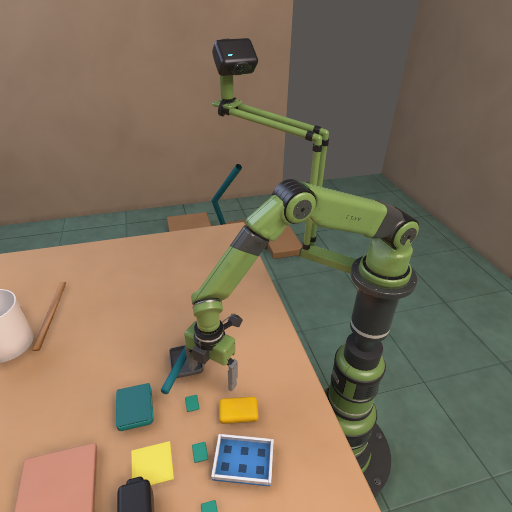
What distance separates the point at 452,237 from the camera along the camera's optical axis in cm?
288.6

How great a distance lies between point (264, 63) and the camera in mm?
2753

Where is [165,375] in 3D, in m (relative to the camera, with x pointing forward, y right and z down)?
(0.996, -0.229, 0.302)

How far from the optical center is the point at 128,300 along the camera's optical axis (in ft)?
3.98

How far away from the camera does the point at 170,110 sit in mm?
2768

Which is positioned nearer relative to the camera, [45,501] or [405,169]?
[45,501]

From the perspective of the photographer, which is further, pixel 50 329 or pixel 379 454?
pixel 379 454

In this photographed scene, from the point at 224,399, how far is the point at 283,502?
0.809ft

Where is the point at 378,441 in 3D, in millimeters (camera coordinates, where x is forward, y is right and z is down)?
(1592, 496, 750)

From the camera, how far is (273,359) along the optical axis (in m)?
1.04

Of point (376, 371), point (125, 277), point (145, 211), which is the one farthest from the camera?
point (145, 211)

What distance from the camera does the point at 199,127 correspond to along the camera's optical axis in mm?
2892

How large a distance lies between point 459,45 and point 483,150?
0.73m

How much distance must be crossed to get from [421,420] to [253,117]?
1.49 meters

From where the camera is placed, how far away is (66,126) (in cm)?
265.0

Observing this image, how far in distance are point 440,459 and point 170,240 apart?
138.3 cm

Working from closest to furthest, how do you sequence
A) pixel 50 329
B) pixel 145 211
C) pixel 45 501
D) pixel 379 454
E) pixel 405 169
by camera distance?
pixel 45 501, pixel 50 329, pixel 379 454, pixel 145 211, pixel 405 169

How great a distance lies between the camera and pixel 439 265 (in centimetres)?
261.3

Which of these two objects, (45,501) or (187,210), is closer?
(45,501)

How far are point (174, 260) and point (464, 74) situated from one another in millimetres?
2422

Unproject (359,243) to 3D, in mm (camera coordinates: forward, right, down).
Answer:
(2805, 738, -89)

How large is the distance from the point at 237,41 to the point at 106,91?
203.7cm

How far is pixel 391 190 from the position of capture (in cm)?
347.5
